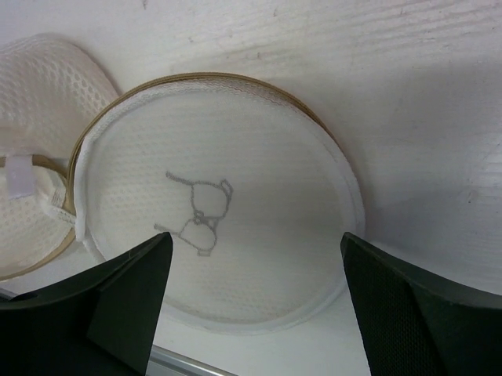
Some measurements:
Q1. With respect to the gripper, is the dark stitched icon at pixel (198, 233) located on the left or on the right?
A1. Left for the dark stitched icon at pixel (198, 233).

Q2. What's the along-axis gap between the gripper tips and the dark stitched icon at pixel (198, 233)?
A2. Something like 1.5 centimetres.

